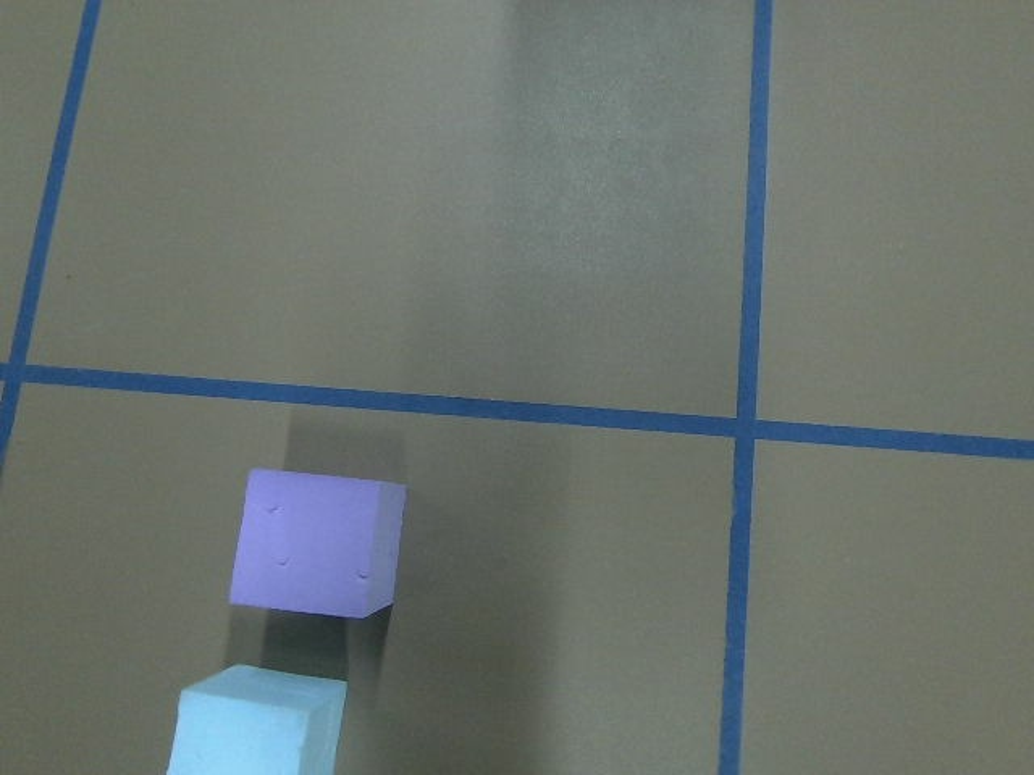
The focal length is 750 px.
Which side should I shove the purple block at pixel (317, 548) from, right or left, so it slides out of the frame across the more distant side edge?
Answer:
left
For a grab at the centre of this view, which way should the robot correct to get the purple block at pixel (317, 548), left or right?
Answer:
left
